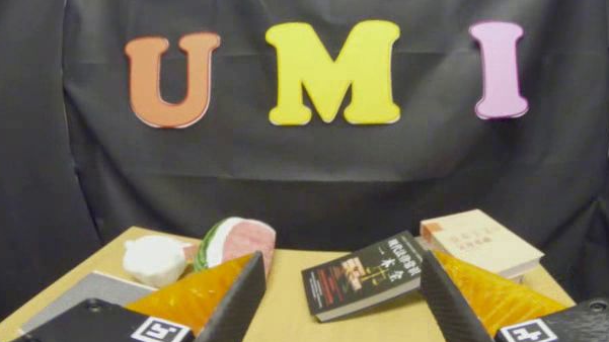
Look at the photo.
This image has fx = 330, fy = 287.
**Is the spot at column 346, row 323 in front of the spot at column 338, row 132, as seen from the camera? True or false?**
true

**how far away is the spot at column 140, row 26 from the camera in this shot
[mm]**
Relative to the camera, the spot at column 140, row 26 sits at a depth of 863 mm.

**what is distance of the spot at column 465, row 247 to the camera
[mm]**
From the lens, the spot at column 465, row 247 is about 544 mm away.

**Who's closer to the camera, the spot at column 431, row 323 or the spot at column 214, row 307?**
Checking the spot at column 431, row 323 against the spot at column 214, row 307, the one with less depth is the spot at column 214, row 307.

**Distance, the spot at column 214, row 307 to the spot at column 338, row 132, in mm?**
The distance from the spot at column 214, row 307 to the spot at column 338, row 132 is 795 mm.

**Is it more than 77 mm from the camera to the spot at column 213, row 298? True or false?**
true

